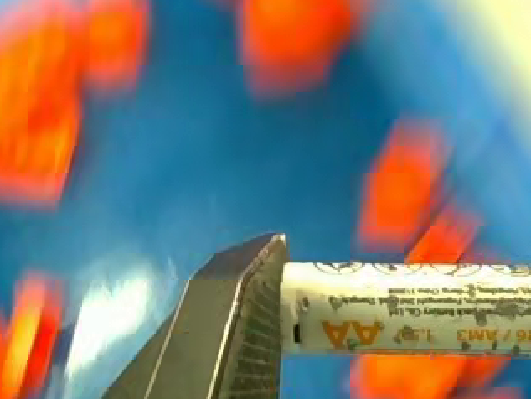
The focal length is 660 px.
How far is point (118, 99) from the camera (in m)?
0.25
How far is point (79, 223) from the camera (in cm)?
23.9
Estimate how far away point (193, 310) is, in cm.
7.4
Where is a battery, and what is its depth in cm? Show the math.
Pixel: (340, 307)
Edge pixels: (444, 353), (445, 266)
Size in the image = sqrt((445 - 444)^2 + (353 - 266)^2) = 87 px
True size ≈ 1.3 cm
Distance from the camera = focal length * true size / size in the image = 660 * 1.3 / 87 = 9.9 cm
